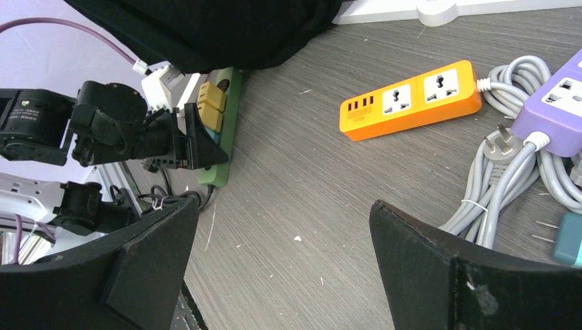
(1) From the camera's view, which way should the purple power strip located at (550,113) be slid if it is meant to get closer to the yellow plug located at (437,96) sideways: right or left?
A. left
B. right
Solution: A
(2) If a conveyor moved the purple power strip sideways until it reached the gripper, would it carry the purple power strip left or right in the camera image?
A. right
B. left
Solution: B
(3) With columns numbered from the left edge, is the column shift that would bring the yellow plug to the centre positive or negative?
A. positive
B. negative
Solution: B
